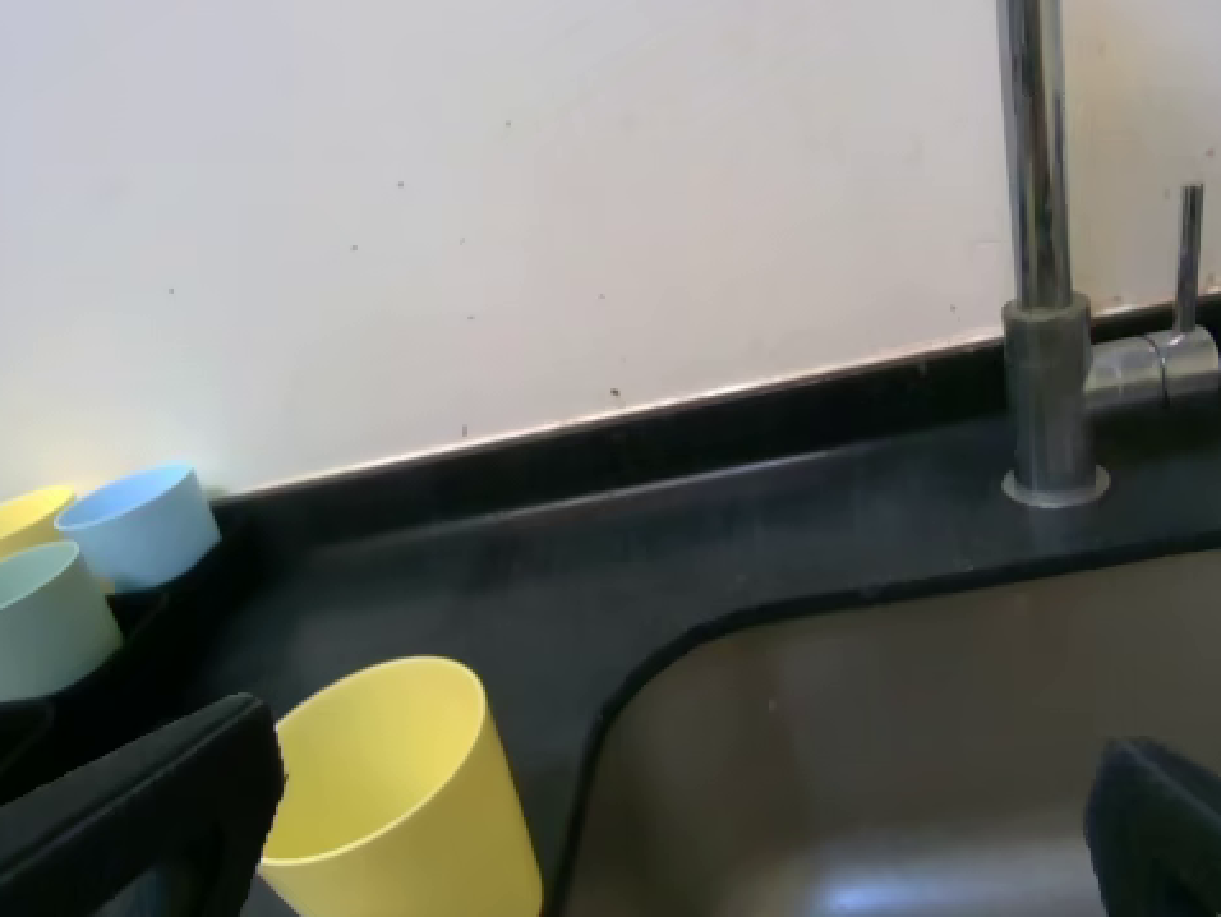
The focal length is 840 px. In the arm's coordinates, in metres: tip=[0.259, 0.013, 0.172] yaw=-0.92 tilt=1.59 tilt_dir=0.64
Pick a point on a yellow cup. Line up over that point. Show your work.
Yellow cup: pixel (394, 782)
Spot straight below the gripper: below the picture
Error right in the picture ≈ -0.130 m
Error up in the picture ≈ 0.119 m
Picture right, in the arm's axes = (cos(yaw), sin(yaw)) = (cos(-0.92), sin(-0.92)) = (0.606, -0.796)
Picture up, in the arm's axes = (-sin(yaw), cos(yaw)) = (0.796, 0.606)
Move = error right × picture right + error up × picture up = -0.130 × (0.606, -0.796) + 0.119 × (0.796, 0.606) = (0.016, 0.176) m
Target = tip + move = (0.259, 0.013) + (0.016, 0.176) = (0.275, 0.189) m
Length of the move = √(0.016² + 0.176²) = 0.177 m
Lined up already (within 0.02 m)? 0.177 ≥ 0.02, so no
